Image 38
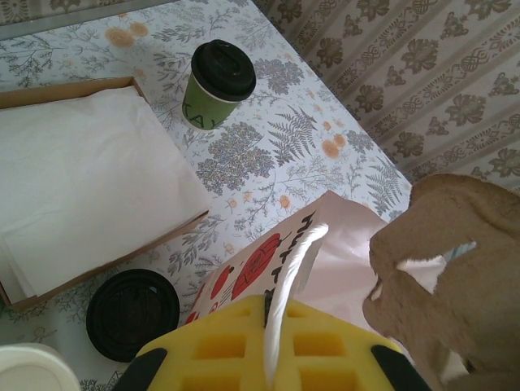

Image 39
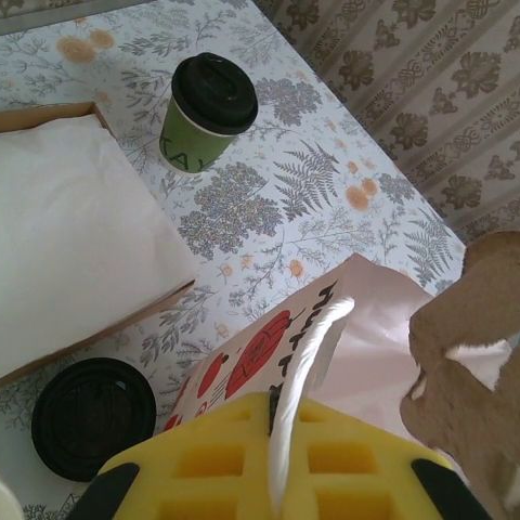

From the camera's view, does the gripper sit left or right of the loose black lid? right
